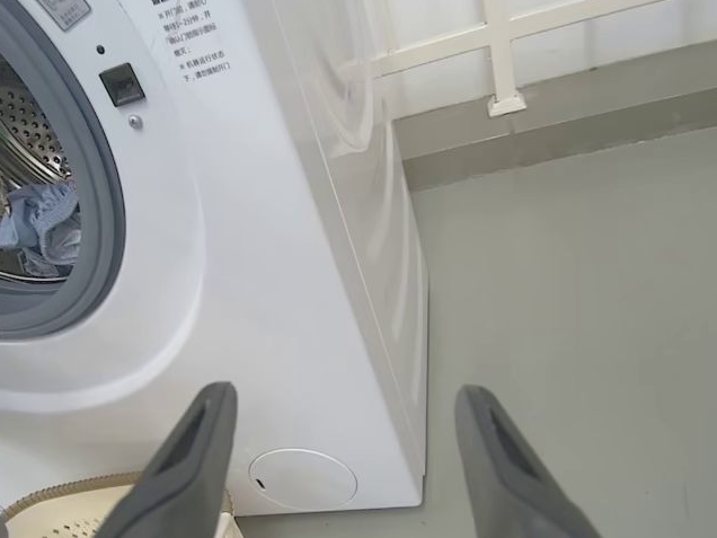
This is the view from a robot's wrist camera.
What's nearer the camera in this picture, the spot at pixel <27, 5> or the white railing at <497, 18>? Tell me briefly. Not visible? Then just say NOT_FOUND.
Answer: Going with the spot at pixel <27, 5>.
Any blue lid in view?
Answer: No
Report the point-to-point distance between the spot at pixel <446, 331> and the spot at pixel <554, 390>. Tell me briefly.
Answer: Somewhere around 0.165 m.
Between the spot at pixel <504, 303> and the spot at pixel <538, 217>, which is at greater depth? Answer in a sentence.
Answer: The spot at pixel <538, 217> is the farther one.
